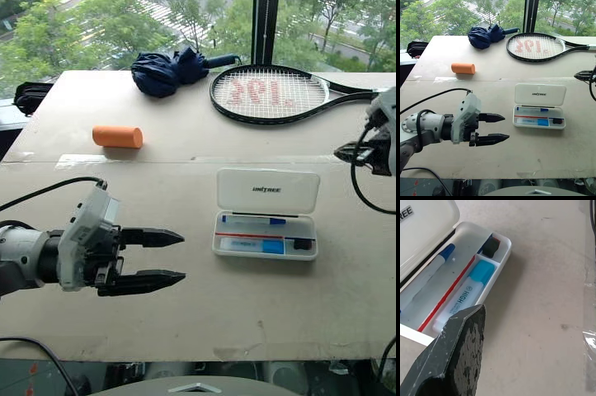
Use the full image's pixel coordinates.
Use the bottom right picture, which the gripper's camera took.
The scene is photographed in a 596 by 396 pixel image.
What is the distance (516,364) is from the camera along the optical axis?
8.30 inches

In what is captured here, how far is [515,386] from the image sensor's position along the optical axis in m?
0.20

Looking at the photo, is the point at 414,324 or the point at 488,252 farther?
the point at 488,252

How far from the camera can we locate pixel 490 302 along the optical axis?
0.26 metres

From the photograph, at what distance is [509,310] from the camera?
25.4cm

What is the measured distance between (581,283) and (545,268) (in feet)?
0.20

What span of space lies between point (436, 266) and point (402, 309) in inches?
2.83

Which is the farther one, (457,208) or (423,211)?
(457,208)

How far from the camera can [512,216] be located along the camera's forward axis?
390mm

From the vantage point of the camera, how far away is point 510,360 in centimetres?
21.3

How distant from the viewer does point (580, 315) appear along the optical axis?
0.27m

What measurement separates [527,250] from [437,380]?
0.30 meters

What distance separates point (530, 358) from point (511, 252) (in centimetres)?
17.0

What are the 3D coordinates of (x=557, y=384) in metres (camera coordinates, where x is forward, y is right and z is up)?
(0.204, 0.058, -0.085)

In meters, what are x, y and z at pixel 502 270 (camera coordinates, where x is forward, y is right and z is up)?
(0.298, 0.007, 0.038)

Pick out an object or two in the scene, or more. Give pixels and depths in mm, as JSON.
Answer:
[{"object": "light-blue highlighter", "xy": [466, 291], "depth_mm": 252}, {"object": "thin red marker", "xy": [450, 291], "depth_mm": 250}]

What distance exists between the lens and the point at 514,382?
19.9 cm
